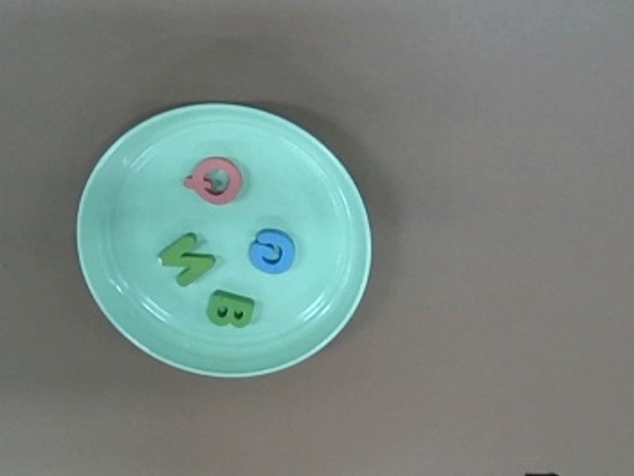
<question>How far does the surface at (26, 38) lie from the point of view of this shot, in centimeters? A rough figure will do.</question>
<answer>46 cm</answer>
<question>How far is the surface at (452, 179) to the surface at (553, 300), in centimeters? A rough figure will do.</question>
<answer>12 cm</answer>
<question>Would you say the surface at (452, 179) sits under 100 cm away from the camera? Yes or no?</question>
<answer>yes</answer>
